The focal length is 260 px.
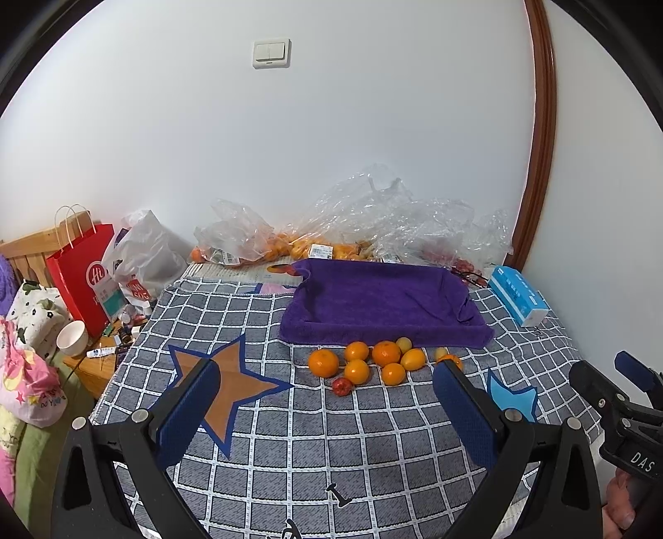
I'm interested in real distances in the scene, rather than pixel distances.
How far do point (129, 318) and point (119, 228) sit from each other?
0.307 m

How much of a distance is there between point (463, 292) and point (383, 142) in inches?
15.86

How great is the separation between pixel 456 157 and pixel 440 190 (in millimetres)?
107

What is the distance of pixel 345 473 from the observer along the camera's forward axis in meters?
0.222

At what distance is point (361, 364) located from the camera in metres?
0.330

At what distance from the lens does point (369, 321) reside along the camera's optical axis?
0.438m

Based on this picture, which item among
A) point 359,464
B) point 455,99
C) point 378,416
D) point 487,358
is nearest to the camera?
point 359,464

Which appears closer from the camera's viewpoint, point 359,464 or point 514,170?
point 359,464

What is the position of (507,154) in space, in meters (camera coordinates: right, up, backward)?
(0.539, 0.399, -0.538)

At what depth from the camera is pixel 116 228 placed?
617 mm

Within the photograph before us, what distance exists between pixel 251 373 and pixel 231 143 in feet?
1.761

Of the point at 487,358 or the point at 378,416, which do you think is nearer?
the point at 378,416

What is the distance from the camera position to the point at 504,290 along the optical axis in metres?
0.489

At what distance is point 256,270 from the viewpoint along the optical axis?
0.554 metres

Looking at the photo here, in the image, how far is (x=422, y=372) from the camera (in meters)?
0.349

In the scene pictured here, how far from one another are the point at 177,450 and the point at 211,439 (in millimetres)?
229

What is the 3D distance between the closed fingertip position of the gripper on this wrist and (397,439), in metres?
0.206

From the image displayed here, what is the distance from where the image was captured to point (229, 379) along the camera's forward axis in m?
0.314

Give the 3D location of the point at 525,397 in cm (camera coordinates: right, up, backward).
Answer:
(32.0, -17.6, -29.0)

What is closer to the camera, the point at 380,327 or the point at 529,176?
the point at 380,327

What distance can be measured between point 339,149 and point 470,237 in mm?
430

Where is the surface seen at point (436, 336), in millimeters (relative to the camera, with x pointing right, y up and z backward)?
(180, -79, -387)

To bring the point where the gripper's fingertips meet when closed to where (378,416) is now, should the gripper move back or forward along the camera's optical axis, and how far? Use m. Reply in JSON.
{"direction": "forward", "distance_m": 0.156}

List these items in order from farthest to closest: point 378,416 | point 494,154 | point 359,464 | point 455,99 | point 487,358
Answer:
point 494,154 > point 455,99 > point 487,358 > point 378,416 > point 359,464

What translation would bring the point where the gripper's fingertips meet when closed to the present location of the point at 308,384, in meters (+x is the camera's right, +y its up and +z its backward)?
(-0.024, -0.094, -0.194)

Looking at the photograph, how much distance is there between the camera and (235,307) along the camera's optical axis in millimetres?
446

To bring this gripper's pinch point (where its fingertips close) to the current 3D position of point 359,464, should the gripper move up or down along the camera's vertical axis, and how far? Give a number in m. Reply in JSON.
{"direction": "down", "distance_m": 0.160}
